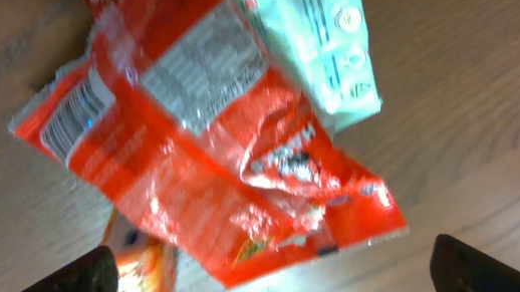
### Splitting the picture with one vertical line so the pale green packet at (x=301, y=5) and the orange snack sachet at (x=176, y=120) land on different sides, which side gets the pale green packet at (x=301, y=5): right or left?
right

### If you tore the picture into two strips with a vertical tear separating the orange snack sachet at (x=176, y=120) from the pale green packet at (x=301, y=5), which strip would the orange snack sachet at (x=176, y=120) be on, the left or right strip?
left

